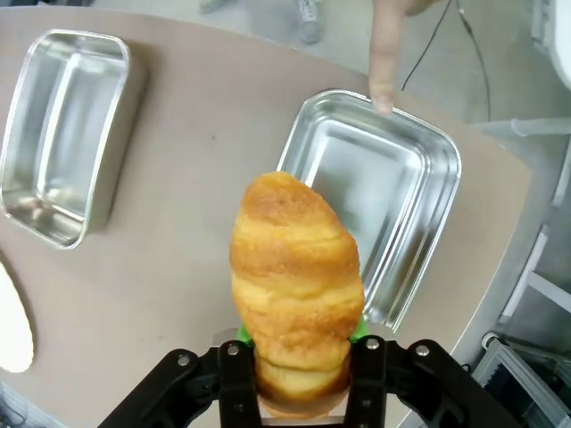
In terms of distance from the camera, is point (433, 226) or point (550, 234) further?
point (550, 234)

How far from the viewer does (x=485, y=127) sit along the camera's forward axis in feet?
2.675

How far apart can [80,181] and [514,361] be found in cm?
147.3

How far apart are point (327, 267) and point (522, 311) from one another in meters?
1.672

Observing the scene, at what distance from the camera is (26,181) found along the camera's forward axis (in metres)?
0.259

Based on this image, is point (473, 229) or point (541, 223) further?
point (541, 223)

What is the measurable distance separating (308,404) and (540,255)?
1.577m

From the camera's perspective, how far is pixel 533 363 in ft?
3.650

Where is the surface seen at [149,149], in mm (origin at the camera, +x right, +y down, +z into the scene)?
(-124, -65, 270)

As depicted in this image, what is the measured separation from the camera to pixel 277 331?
100 millimetres

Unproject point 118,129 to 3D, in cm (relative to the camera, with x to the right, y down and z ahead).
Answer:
(-13.8, -7.5, 23.2)

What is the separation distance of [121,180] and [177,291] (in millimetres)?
119

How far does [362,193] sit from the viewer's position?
0.270 m

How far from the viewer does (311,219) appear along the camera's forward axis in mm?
103

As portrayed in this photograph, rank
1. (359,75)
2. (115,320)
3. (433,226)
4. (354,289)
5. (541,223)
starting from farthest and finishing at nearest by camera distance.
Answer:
(541,223), (115,320), (359,75), (433,226), (354,289)

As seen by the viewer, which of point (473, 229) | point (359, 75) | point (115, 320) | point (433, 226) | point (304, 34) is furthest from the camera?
point (304, 34)

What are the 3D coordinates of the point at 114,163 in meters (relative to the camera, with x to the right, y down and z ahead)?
(-0.149, -0.050, 0.249)

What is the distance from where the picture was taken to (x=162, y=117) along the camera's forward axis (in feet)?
0.865

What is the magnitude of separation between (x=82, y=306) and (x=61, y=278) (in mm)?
41

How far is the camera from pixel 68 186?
0.280m

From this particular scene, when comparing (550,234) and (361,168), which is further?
(550,234)

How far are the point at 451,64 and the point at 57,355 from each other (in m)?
1.437

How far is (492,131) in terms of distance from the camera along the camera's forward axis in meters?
0.788
